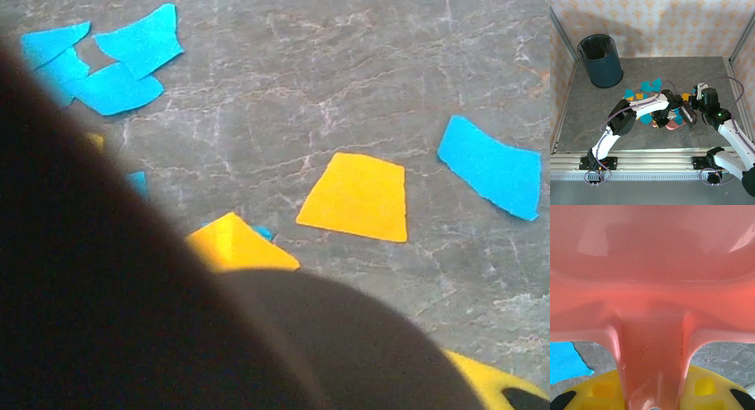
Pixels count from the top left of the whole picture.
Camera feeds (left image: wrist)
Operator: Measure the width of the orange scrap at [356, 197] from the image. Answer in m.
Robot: About 0.06 m.
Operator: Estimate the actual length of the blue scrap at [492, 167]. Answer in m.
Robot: Maybe 0.06 m.
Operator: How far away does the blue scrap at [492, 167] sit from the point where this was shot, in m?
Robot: The blue scrap at [492, 167] sits about 0.29 m away.
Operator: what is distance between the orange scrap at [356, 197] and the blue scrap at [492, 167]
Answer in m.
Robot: They're about 0.09 m apart.
